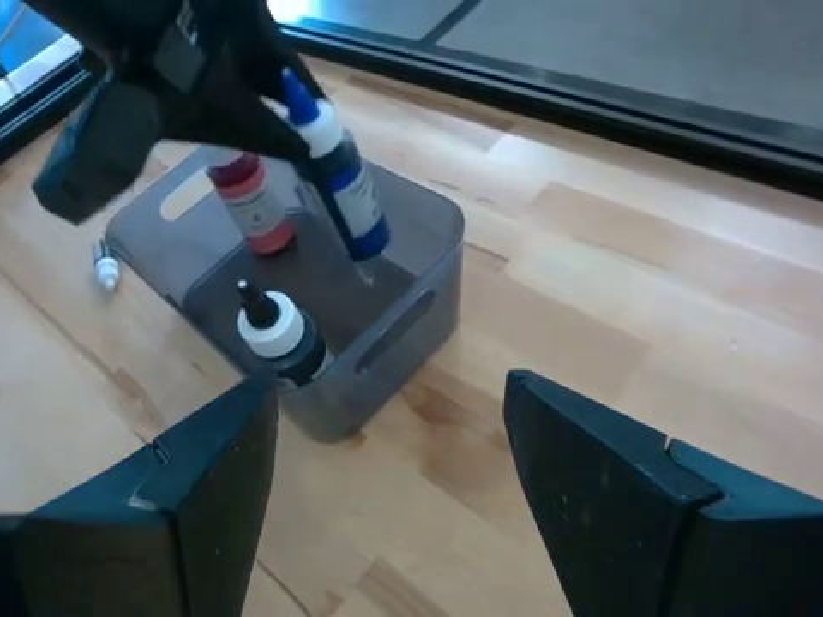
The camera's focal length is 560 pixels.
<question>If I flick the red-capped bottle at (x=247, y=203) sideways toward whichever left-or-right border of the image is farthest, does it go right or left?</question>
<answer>right</answer>
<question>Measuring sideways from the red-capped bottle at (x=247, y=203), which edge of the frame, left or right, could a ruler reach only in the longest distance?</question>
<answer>right</answer>
